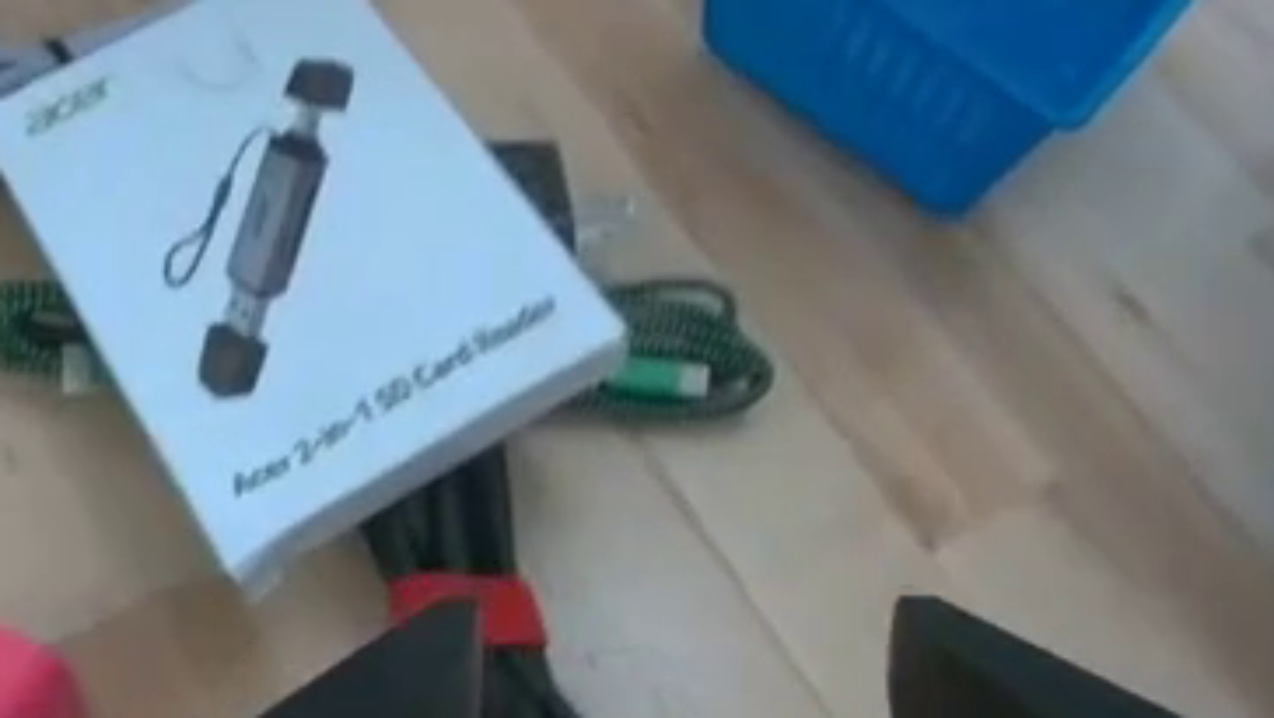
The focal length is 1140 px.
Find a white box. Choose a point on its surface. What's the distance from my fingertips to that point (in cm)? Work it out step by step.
Where the fingertips would meet: pixel (689, 635), depth ≈ 10.9 cm
White box: pixel (442, 327), depth ≈ 21.3 cm
Forward = object depth - fingertip depth = 21.3 - 10.9 = 10.4 cm
Right of the fingertips ≈ -3.6 cm
Down from the fingertips ≈ -4.0 cm
Total distance = sqrt(forward^2 + right^2 + down^2) = sqrt(10.4^2 + (-3.6)^2 + (-4.0)^2) = 11.7 cm
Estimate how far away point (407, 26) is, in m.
0.313
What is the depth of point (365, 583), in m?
0.238
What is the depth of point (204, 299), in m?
0.214
